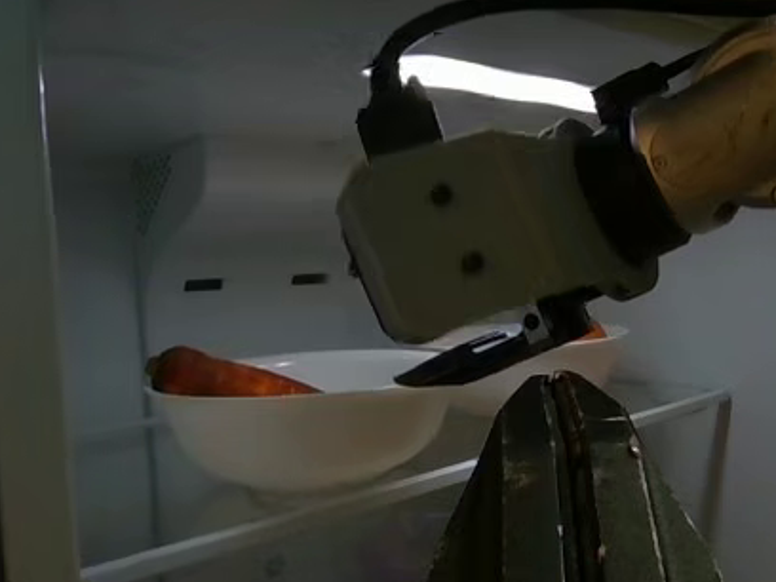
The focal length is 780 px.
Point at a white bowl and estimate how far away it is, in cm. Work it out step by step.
Position in the image: (280, 444)
Edge pixels: (176, 438), (447, 404)
Apparent span = sqrt((447 - 176)^2 + (438 - 404)^2) = 273 px
Real span: about 12.4 cm
Depth = focal length * real span / apparent span = 780 * 12.4 / 273 = 35.4 cm
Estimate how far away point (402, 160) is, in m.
0.209
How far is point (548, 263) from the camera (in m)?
0.221
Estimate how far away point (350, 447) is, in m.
0.341
